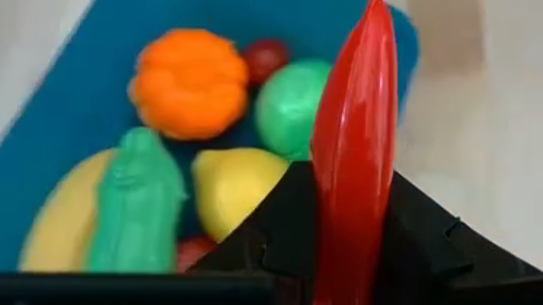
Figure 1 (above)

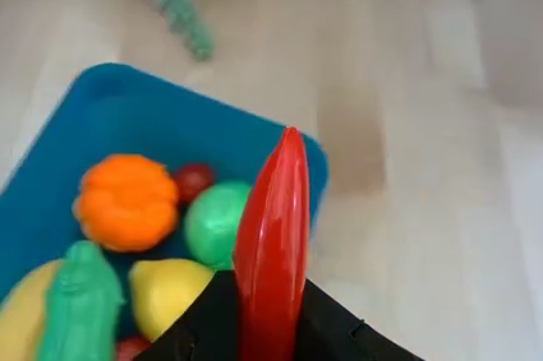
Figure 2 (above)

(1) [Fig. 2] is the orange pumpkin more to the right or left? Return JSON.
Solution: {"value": "left"}
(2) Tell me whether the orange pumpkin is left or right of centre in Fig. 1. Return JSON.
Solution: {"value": "left"}
